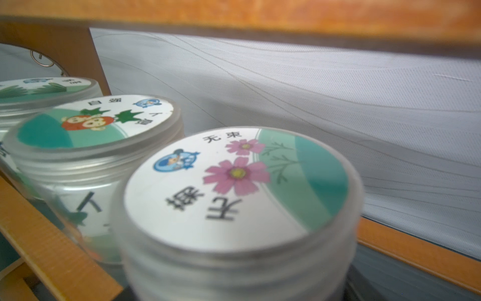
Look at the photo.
Q: Is the jar @ (81, 146) further left than the gripper is? Return JSON.
A: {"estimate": true}
Q: Side offset from my fingertips to the flower-lidded seed container @ (74, 89), in meters? Return JSON. Use signs: + is right.
A: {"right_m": -0.157}
Q: Measure how far the jar @ (81, 146) sits above or below the gripper's centerline in the wrist view. In meters, please. Return JSON. Use signs: + is down.
A: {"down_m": -0.050}
